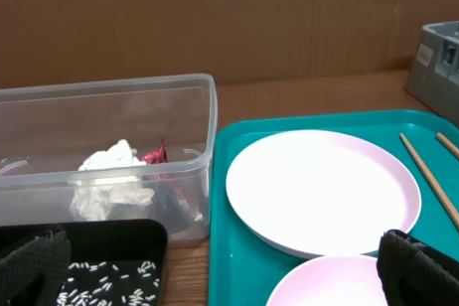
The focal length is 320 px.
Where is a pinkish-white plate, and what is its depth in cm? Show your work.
Pixel: (322, 191)
Edges: (228, 199), (418, 186)
Span in pixels = √((418 − 228)² + (199 − 186)²) = 190 px
Real span ≈ 18.2 cm
Distance = focal length × real span / span in pixels = 320 × 18.2 / 190 = 30.7 cm
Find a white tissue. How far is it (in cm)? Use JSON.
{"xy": [101, 192], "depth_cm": 25.2}
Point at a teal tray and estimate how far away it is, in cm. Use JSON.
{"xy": [249, 265], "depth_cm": 27.4}
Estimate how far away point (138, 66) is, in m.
0.615
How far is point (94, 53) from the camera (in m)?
0.607
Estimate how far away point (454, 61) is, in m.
0.436
